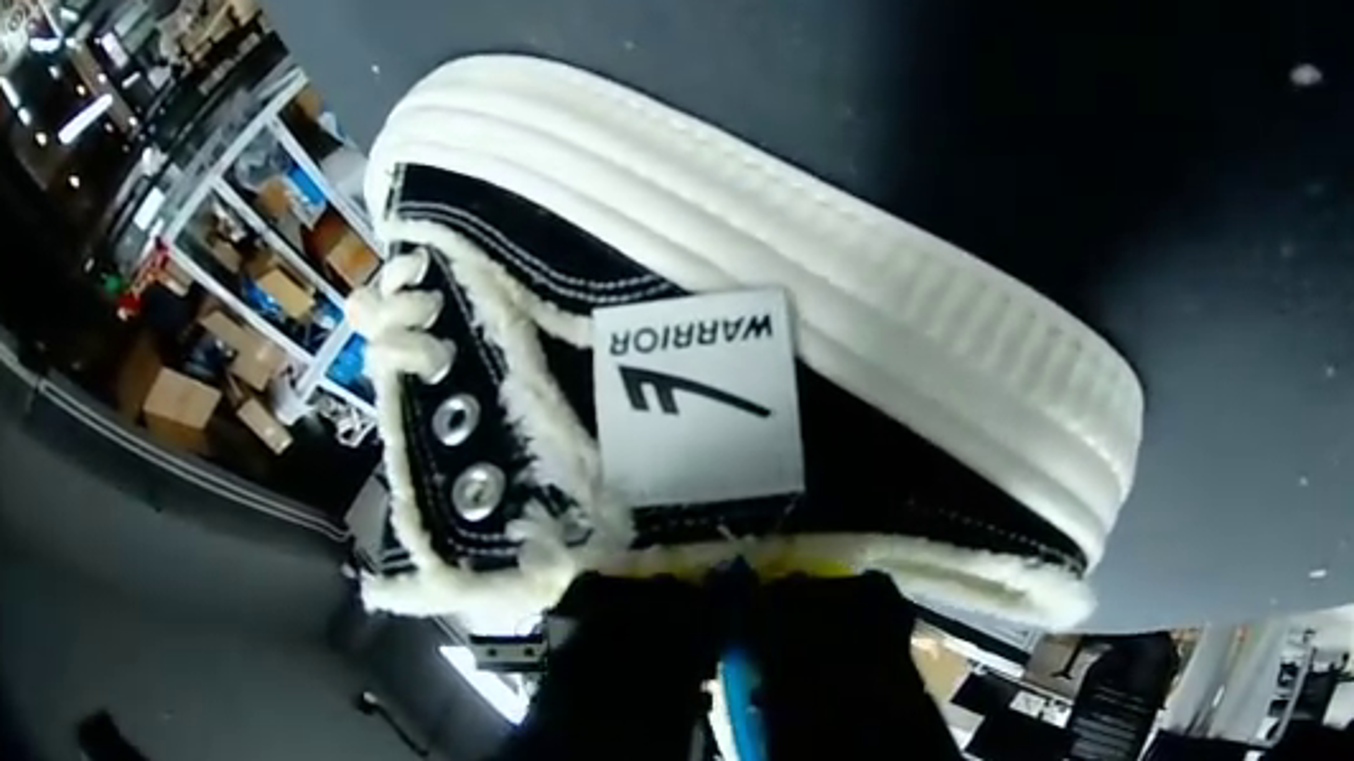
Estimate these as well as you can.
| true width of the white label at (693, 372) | 3.5 cm |
